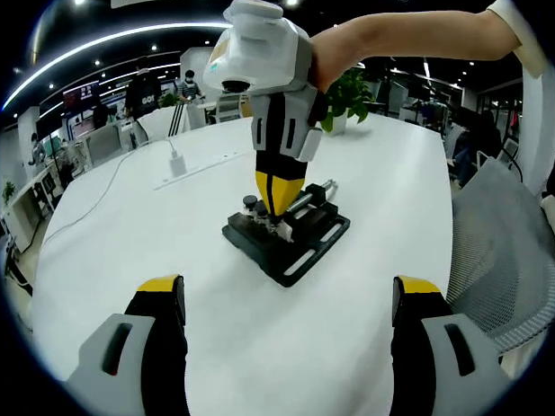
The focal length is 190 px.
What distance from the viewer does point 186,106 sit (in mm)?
988

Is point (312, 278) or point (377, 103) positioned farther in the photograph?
point (377, 103)

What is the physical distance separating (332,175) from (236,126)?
71.0 centimetres

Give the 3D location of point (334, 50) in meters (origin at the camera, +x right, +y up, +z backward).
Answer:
(0.046, 0.132, -0.114)

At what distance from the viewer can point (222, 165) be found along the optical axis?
1.596 ft

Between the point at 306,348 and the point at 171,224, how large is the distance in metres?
0.278

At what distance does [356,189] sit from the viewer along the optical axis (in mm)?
371

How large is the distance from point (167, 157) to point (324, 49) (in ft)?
2.085

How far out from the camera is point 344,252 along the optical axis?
23.9 centimetres

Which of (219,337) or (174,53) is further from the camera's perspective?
(174,53)

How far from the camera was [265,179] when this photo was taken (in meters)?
0.191

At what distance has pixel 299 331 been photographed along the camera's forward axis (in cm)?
15.7

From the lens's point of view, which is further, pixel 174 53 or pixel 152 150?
pixel 174 53

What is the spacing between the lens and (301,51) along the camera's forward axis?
0.349 feet

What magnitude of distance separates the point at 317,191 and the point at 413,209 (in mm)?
207

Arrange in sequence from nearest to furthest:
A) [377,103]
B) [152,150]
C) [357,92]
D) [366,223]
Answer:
[366,223] → [357,92] → [152,150] → [377,103]

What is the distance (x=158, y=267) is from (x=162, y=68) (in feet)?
21.361

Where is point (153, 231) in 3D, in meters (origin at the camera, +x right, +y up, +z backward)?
(-0.214, -0.043, -0.277)

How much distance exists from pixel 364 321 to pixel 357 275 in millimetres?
62

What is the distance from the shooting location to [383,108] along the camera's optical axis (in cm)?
162.0

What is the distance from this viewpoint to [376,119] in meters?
1.239

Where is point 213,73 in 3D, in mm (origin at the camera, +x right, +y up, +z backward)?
(-47, 95, -105)

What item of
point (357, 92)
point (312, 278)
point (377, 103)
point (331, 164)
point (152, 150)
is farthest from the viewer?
point (377, 103)
